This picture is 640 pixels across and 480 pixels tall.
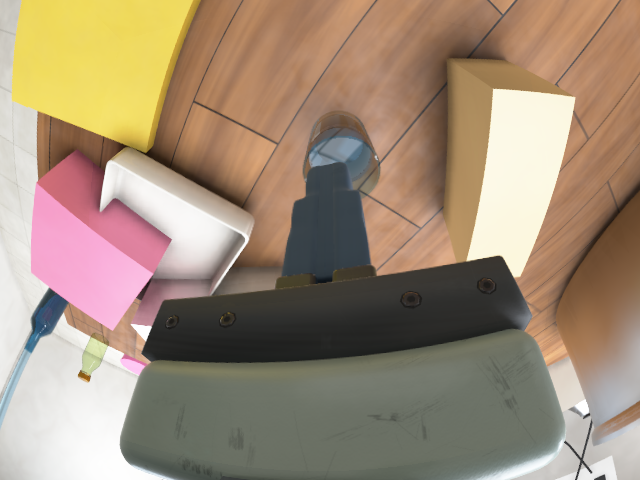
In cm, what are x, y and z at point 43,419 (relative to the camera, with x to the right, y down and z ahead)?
(-333.0, 216.2, 192.1)

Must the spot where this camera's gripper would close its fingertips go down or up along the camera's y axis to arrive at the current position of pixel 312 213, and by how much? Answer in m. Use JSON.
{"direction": "down", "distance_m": 0.017}

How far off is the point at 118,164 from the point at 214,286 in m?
0.225

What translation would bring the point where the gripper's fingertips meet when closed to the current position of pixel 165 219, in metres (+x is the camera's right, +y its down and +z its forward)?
(-0.233, -0.003, 0.239)

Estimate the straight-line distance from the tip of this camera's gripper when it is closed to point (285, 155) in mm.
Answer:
224

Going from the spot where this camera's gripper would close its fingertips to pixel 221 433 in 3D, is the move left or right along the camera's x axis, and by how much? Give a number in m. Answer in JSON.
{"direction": "left", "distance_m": 0.025}

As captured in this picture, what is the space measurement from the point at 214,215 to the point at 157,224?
131 mm

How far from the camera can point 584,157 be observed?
319 mm

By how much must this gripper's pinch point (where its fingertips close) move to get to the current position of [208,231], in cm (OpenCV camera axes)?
(-16.7, 1.5, 25.2)

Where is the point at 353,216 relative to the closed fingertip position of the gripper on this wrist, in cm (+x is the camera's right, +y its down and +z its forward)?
(0.6, 1.9, -4.7)

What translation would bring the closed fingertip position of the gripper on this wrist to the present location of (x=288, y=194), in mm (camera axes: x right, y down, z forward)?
(-49, -34, 242)

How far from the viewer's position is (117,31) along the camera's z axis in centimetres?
21.6

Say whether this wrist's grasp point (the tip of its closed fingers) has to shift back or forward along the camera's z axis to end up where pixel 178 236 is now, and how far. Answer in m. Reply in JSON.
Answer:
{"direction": "forward", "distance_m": 0.260}

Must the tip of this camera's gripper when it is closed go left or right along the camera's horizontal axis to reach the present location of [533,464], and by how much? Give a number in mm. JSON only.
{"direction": "right", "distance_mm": 29}

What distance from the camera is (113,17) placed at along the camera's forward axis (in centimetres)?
20.4

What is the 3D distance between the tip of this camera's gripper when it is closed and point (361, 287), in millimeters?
93

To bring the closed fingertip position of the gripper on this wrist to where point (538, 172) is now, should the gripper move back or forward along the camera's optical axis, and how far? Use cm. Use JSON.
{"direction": "forward", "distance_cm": 5.5}

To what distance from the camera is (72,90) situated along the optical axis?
251 millimetres

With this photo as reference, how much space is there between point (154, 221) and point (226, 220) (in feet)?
0.465

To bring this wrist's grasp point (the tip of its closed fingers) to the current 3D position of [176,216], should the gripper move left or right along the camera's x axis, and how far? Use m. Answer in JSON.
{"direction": "left", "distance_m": 0.212}
